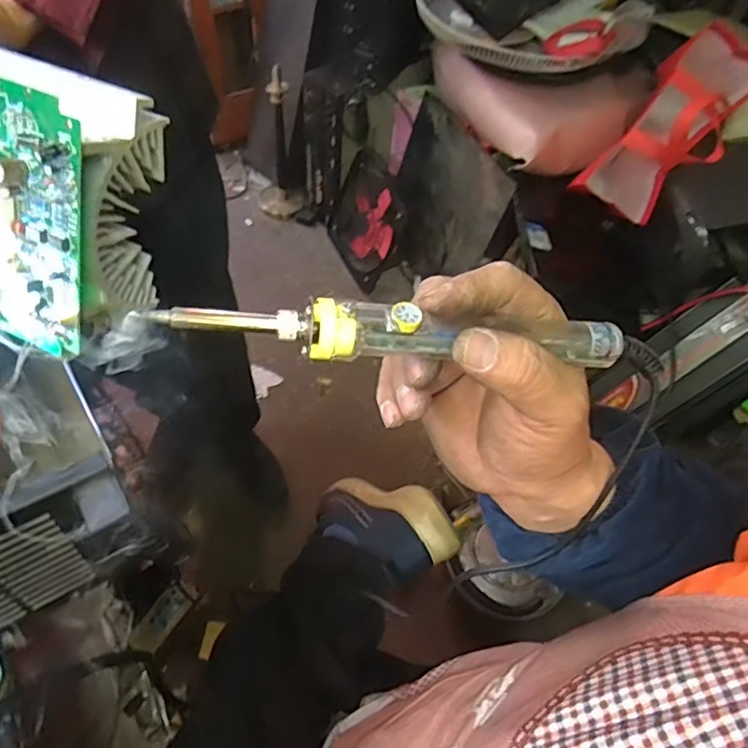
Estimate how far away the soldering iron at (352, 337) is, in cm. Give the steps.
Opposite edges: (136, 315), (624, 352)
Real size across the line of sight ≈ 20.9 cm
Size in pixels = √((624 - 136)² + (352 - 315)²) = 489 px
Focal length ≈ 580 px
Distance = focal length · real size / size in pixels = 580 · 20.9 / 489 = 24.8 cm
